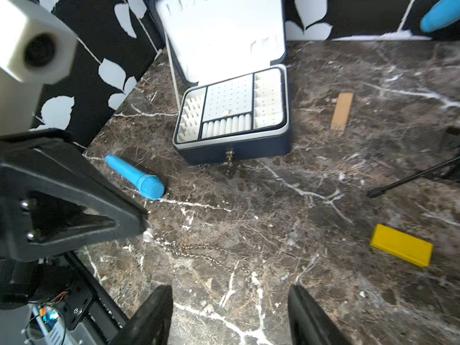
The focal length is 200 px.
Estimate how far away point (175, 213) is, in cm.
41.5
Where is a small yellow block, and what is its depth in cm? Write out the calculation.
Location: (412, 249)
Edges: (398, 257), (406, 234)
Size in the image = sqrt((406 - 398)^2 + (257 - 234)^2) = 24 px
Actual size: about 3.2 cm
Depth = focal length * actual size / size in the image = 200 * 3.2 / 24 = 26.7 cm
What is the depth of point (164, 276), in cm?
36.5
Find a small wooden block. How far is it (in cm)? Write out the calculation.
Location: (345, 97)
Edges: (337, 130), (346, 92)
Size in the image = sqrt((346 - 337)^2 + (130 - 92)^2) = 39 px
Actual size: about 7.7 cm
Depth = focal length * actual size / size in the image = 200 * 7.7 / 39 = 39.5 cm
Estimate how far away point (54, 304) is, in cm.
40.2
